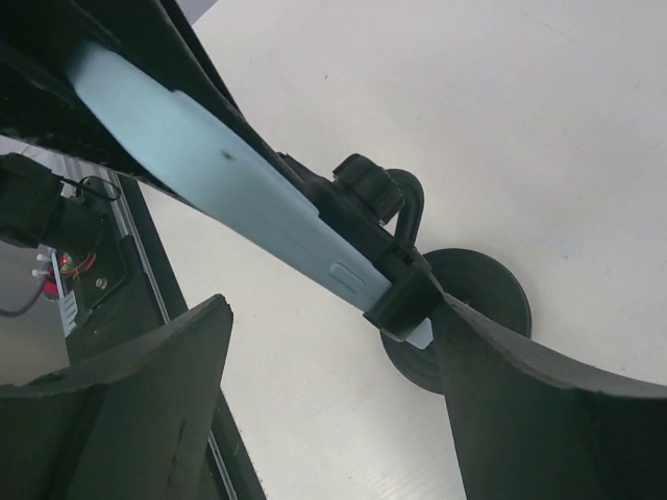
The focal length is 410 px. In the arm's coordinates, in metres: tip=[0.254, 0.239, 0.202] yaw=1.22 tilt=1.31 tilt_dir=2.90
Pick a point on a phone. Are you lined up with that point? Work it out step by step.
Phone: pixel (210, 172)
Where the gripper would land, going straight down: (331, 303)
Offset right in the picture ≈ 0.016 m, after correcting for the viewing angle (in raw pixels, the point is left of the landing spot)
Offset up in the picture ≈ -0.003 m
Picture right, in the arm's axes = (cos(yaw), sin(yaw)) = (cos(1.22), sin(1.22)) = (0.344, 0.939)
Picture up, in the arm's axes = (-sin(yaw), cos(yaw)) = (-0.939, 0.344)
Move = offset right × picture right + offset up × picture up = 0.016 × (0.344, 0.939) + (-0.003) × (-0.939, 0.344) = (0.008, 0.014) m
Target = tip + move = (0.254, 0.239) + (0.008, 0.014) = (0.262, 0.253) m
Length of the move = √(0.008² + 0.014²) = 0.016 m
Lined up (within 0.02 m)? 0.016 < 0.02, so yes
